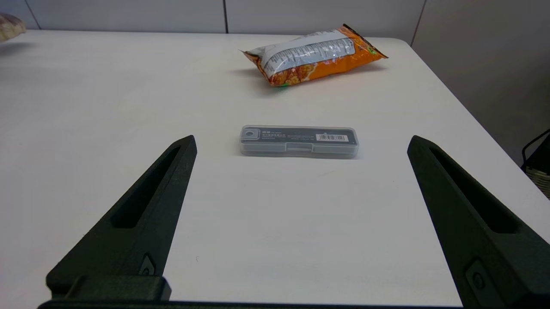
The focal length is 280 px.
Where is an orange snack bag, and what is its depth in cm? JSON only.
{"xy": [314, 53], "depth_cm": 44.3}
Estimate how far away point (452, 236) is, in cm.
9.3
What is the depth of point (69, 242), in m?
0.26
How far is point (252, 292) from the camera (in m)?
0.22
